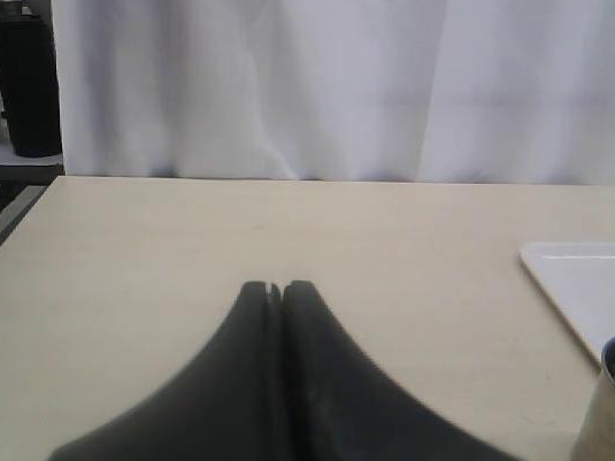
### Give me the range from the camera to the surface at (510, 212). Answer in inches. Roughly is fine. Digits only.
26

### i need the depth for the surface at (71, 27)
Answer in inches. Roughly is fine. Digits only.
23

### Please give distance of the black cylinder seen at (25, 85) from the surface at (510, 212). Answer in inches. Roughly is fine. Digits only.
26

### Say how far the surface at (241, 343) is from the surface at (198, 183). Answer in inches. Roughly is fine. Digits only.
24

### Which of the black cylinder seen at (25, 85) and the surface at (241, 343) is the camera farther from?
black cylinder seen at (25, 85)

### What's the range from the camera to the surface at (23, 158)? Answer in inches. Roughly is fine. Digits only.
32

### ok so the surface at (296, 4) and the surface at (198, 183), which one is further away from the camera in this shot
surface at (198, 183)

### Checking: how far is the surface at (291, 233) from my camera right now? Answer in inches. Roughly is fine. Digits only.
23

